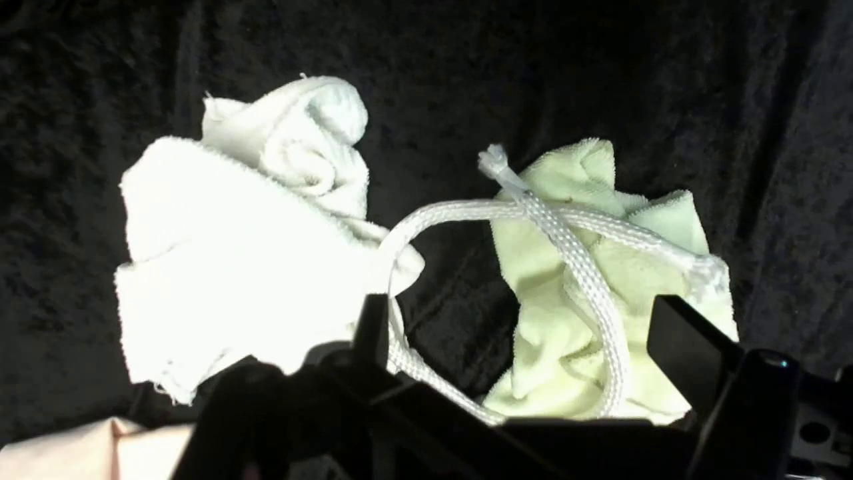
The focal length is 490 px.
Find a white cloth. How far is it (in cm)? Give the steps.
Pixel: (253, 239)
Opposite edges: (130, 261), (364, 220)
Span in the image = sqrt((364 - 130)**2 + (261 - 220)**2) = 238 px
Real span ~ 14.5 cm
Distance from the camera = focal length * real span / span in the image = 490 * 14.5 / 238 = 29.9 cm
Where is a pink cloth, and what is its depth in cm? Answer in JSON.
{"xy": [108, 451], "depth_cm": 36.7}
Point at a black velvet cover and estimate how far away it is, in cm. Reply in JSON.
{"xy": [709, 82], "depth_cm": 29.8}
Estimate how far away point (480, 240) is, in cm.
33.4
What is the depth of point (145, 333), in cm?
32.1
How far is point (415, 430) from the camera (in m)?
0.085
